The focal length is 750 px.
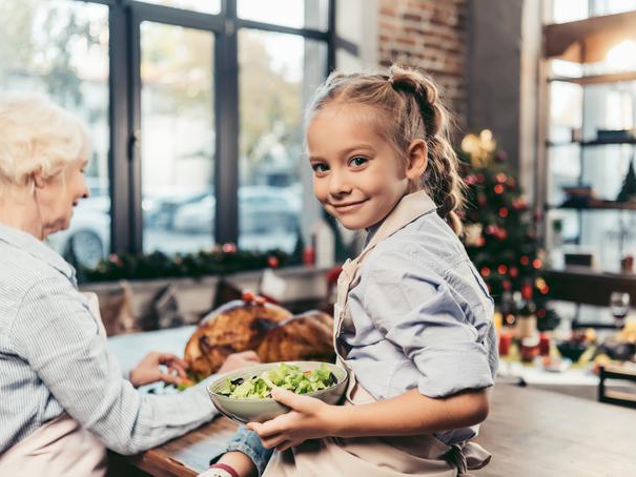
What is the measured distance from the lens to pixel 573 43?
6.01 m

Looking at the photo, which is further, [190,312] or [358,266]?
[190,312]

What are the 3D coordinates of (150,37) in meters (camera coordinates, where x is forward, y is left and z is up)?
(4.70, 1.05, 1.27)

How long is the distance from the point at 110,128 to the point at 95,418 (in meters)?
3.38

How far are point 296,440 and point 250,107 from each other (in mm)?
4288

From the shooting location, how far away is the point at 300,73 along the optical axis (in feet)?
17.9

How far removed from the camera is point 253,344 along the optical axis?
192 centimetres

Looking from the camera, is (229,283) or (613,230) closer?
(229,283)

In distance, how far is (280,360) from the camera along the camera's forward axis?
1.83 metres

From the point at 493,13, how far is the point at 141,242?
3.45 meters

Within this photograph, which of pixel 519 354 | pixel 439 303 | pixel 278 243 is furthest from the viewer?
pixel 278 243

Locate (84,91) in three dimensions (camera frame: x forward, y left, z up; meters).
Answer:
(4.47, 1.40, 0.88)

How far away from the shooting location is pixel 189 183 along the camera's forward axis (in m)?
4.97

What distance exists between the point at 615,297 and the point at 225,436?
8.06ft

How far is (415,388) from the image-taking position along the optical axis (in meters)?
1.08

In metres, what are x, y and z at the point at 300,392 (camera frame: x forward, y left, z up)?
(1.17, 0.03, -0.24)

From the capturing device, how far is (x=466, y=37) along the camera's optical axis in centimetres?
621

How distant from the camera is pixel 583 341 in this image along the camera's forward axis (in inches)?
136

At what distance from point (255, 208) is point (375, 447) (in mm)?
4220

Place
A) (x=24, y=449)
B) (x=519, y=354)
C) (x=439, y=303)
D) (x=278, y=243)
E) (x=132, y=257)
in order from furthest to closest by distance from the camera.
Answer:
(x=278, y=243), (x=132, y=257), (x=519, y=354), (x=24, y=449), (x=439, y=303)

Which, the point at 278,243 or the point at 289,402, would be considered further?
the point at 278,243

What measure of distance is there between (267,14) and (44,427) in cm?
421

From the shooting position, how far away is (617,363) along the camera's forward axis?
3213mm
